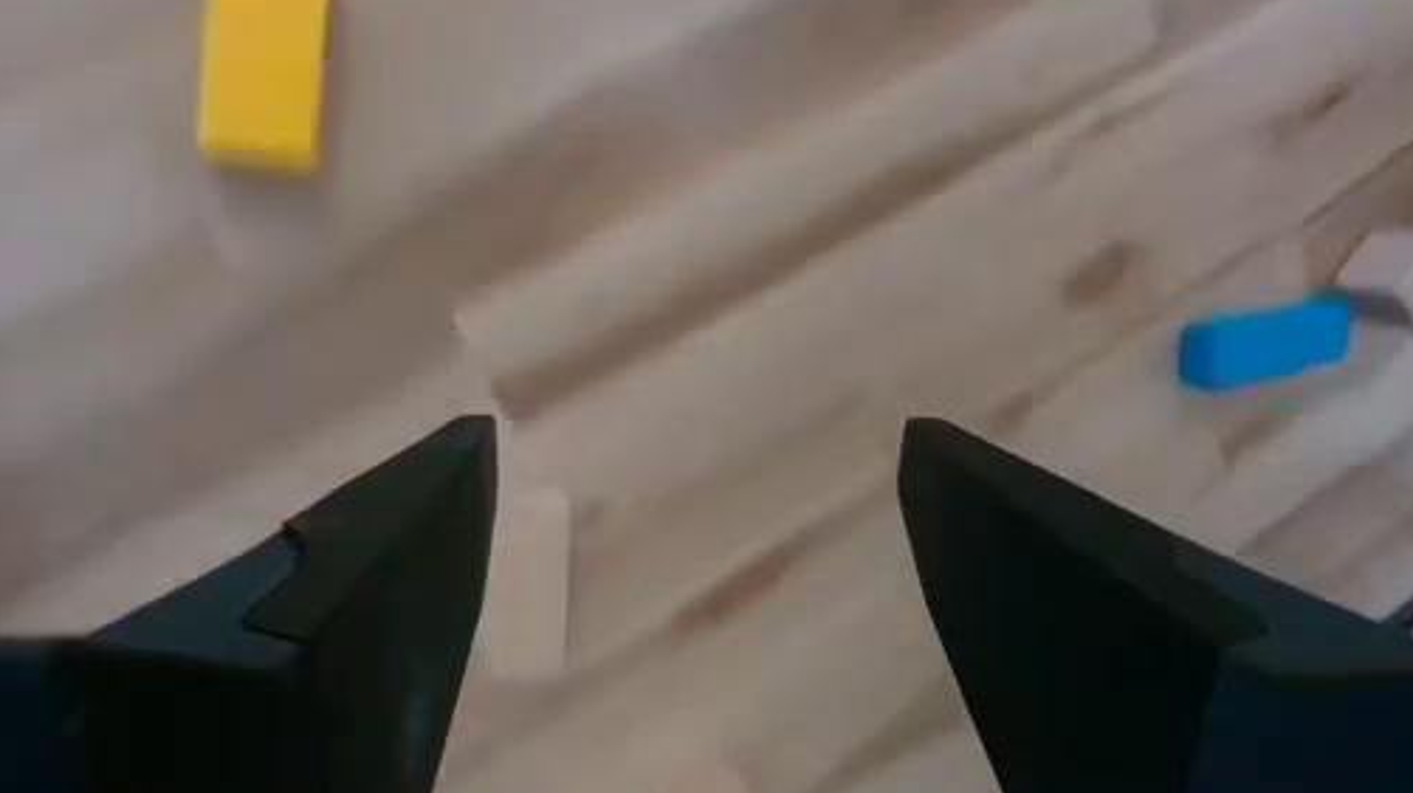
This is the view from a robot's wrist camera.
Would nudging the yellow bar @ 266,35 rightward in the camera's view give it more room from the blue bar @ 1267,342?
No
If the plain tan bar @ 537,585 were nudged slightly to the left from the camera's view, would the plain tan bar @ 537,585 and the yellow bar @ 266,35 end up closer together or further apart?
Closer together
If someone viewed this photo upside down, would the plain tan bar @ 537,585 look higher than the yellow bar @ 266,35 to them?
Yes
Imagine showing someone this image flipped left-to-right; which object would they see farther right, the plain tan bar @ 537,585 or the blue bar @ 1267,342?
The plain tan bar
